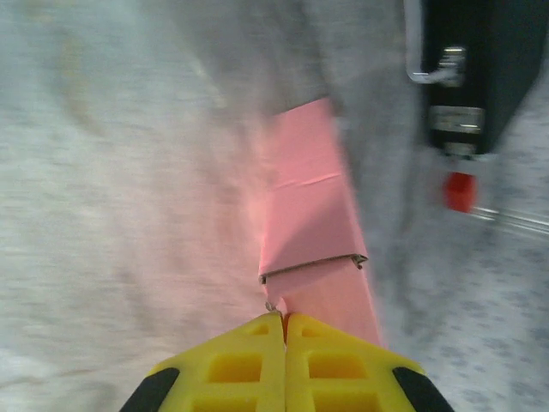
- What's the depth of the spot at [325, 249] in this frame? (in centimeters) Round it. Leave out the unit.
= 9
- Does the camera see the spot at [532, 139] from a shorter distance than the spot at [355, 140]? (Y/N)
= N
- Estimate the distance from the camera to the spot at [83, 147]. (in centimeters) Round it. Leave out the unit.
= 13
- Estimate the camera's range to the spot at [461, 106]. (in centimeters) Round it. Leave out the unit.
= 31
- Which of the spot at [93, 385] and the spot at [510, 184] is the camera farther from?
= spot at [510, 184]
